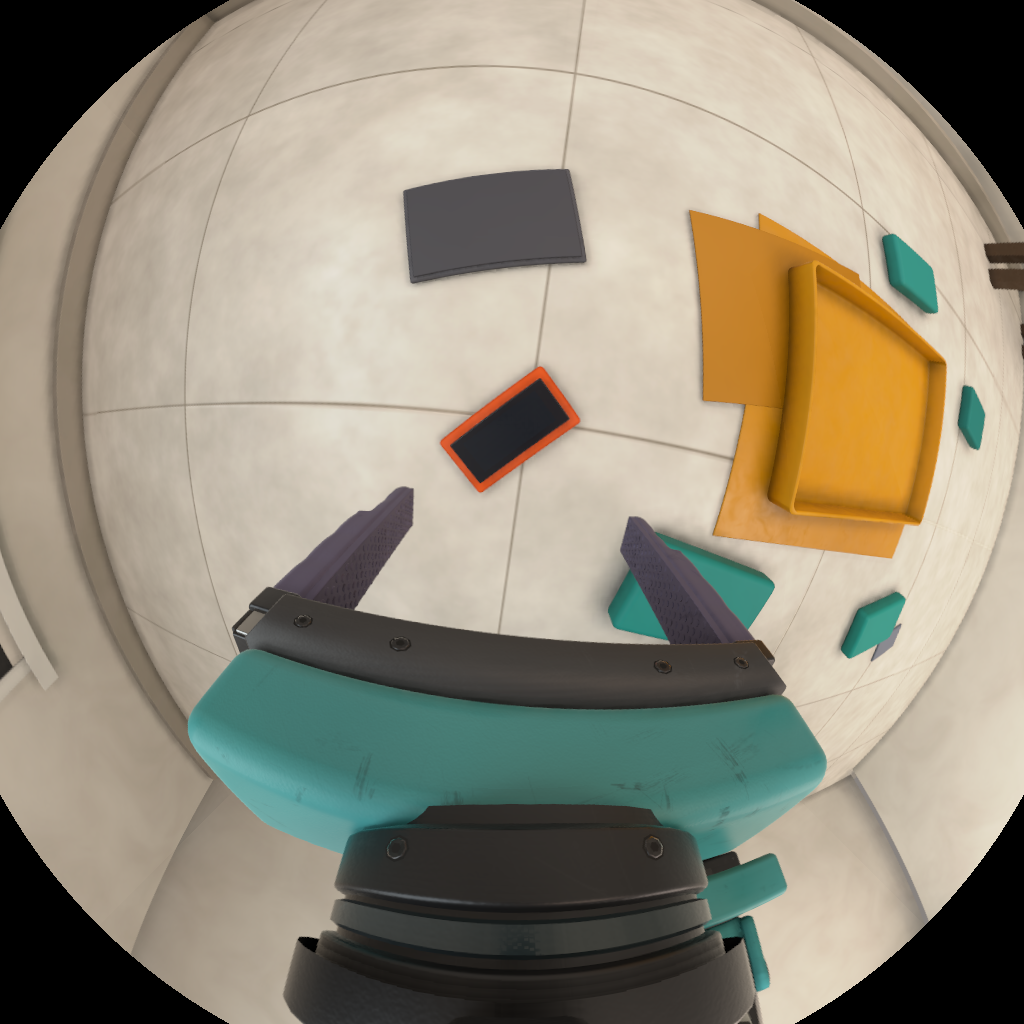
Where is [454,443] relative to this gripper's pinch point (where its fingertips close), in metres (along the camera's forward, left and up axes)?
(0.214, 0.075, 0.089)

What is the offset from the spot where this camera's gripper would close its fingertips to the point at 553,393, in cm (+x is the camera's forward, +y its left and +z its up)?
(19.7, -4.5, 14.7)

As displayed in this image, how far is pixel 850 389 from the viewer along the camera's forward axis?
373 millimetres

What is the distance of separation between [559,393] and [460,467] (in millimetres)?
153

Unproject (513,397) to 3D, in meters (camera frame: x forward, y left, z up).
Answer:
(0.403, -0.002, 0.136)

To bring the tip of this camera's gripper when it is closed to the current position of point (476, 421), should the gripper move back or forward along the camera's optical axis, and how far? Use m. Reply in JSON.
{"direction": "forward", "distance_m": 0.210}

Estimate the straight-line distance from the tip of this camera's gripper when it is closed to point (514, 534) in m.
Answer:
0.27

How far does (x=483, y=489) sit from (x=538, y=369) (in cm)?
16.5

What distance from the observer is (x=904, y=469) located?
0.41m

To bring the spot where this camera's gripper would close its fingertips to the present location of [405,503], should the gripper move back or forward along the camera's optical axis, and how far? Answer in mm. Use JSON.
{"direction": "back", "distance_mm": 21}

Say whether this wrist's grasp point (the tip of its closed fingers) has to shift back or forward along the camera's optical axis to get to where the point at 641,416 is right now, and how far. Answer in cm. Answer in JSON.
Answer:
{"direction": "forward", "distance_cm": 21.3}

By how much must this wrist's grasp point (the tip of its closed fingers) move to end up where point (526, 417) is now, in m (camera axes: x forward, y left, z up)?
(0.202, -0.012, 0.118)

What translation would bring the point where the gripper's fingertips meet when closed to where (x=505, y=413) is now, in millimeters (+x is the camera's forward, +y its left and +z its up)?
(201, 13, 122)

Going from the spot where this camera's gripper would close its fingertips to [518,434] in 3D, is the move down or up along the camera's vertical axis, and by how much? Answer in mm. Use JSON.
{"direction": "up", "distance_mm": 98}

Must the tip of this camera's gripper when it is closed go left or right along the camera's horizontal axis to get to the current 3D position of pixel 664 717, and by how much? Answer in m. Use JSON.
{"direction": "right", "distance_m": 0.024}

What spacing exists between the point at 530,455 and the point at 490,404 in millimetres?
80

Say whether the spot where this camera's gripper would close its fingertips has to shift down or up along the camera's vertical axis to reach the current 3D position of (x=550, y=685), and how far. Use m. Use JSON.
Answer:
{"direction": "down", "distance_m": 0.029}

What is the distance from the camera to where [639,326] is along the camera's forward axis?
1.250 feet

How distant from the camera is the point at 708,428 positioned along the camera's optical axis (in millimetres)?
423

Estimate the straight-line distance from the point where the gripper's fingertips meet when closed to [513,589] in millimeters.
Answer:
322
